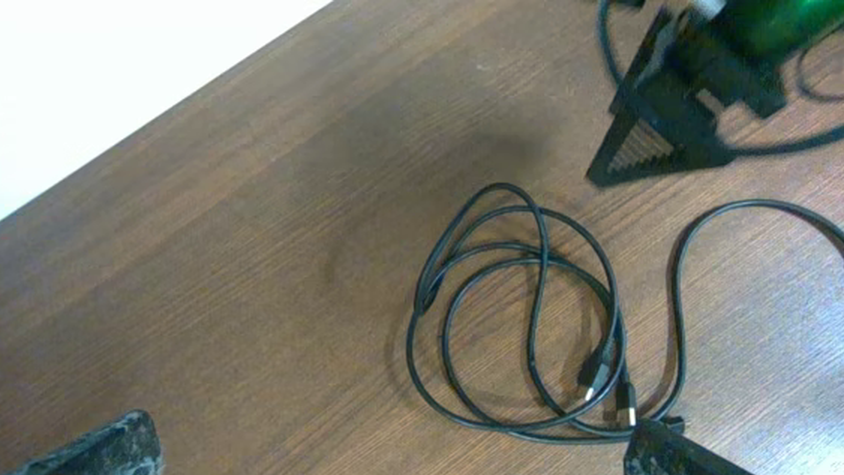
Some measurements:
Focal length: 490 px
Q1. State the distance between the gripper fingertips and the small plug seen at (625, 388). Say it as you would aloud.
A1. fourteen inches

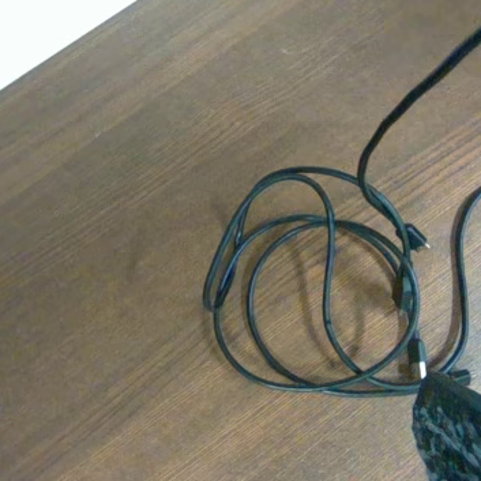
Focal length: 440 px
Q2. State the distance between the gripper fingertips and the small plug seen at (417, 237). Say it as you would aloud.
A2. fifteen inches

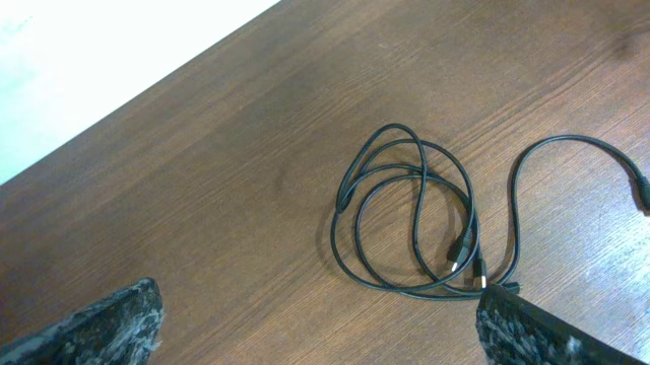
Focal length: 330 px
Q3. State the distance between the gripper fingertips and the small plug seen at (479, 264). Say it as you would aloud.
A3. fourteen inches

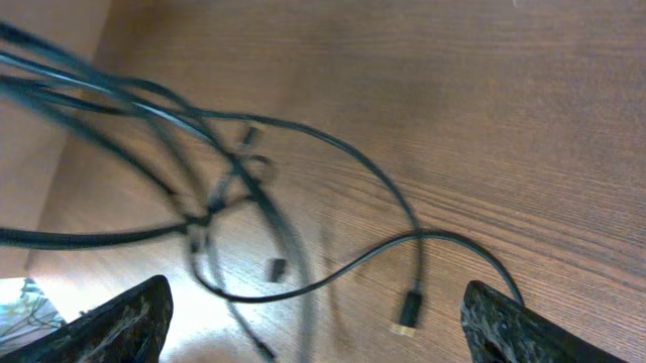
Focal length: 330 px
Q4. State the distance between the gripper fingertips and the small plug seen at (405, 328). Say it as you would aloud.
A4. nine inches

